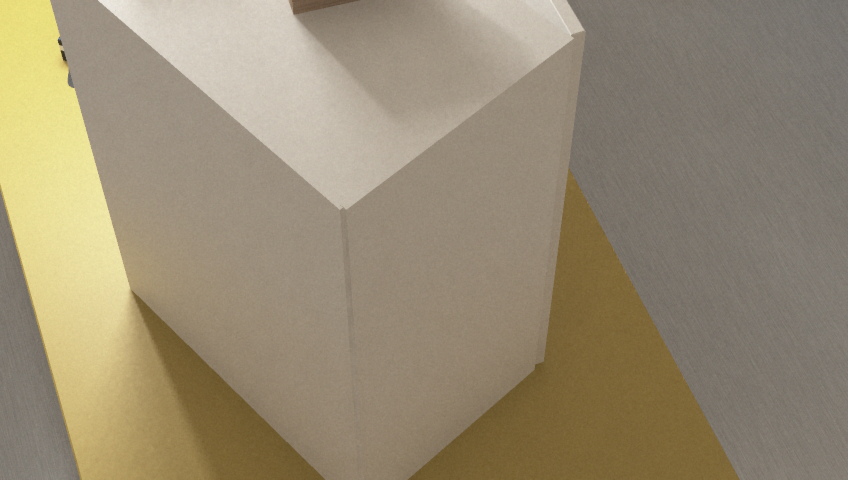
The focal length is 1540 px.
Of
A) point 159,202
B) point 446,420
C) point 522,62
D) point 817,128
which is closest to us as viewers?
point 522,62

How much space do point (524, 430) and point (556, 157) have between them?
1.323 feet

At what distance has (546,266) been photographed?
1.594 m

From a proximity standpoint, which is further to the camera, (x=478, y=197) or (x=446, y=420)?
(x=446, y=420)

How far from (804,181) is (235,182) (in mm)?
1750

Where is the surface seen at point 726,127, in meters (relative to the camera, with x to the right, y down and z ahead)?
(0.577, -0.215, 2.939)

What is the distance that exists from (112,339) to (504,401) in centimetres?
46.0

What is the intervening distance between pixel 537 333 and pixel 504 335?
81 mm

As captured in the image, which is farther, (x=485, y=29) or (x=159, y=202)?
(x=159, y=202)

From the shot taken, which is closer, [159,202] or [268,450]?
[159,202]

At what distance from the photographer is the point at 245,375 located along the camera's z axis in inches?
66.15

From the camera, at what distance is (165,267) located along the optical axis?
1.667 m

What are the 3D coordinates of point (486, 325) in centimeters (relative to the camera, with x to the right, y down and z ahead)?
(6.4, 8.7, 157.4)

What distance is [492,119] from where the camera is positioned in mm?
1296

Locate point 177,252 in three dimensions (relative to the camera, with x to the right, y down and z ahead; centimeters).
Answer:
(-25.6, 1.3, 160.1)

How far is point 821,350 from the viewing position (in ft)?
8.702

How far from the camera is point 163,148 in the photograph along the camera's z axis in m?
1.440

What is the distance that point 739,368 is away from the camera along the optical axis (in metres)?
2.631

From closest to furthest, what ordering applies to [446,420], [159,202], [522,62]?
[522,62] < [159,202] < [446,420]

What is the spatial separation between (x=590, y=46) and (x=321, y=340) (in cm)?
175.4

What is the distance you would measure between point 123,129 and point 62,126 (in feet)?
1.668

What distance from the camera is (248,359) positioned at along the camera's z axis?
163.6 centimetres

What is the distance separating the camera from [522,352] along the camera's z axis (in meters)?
1.702
